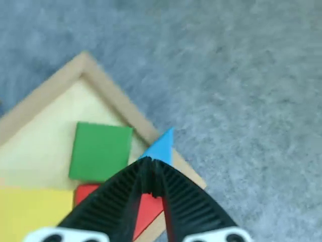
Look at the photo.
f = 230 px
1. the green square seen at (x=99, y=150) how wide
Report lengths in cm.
3.4 cm.
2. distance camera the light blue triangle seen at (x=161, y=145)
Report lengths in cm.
14.0 cm.
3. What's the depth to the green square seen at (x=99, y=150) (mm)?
143 mm.
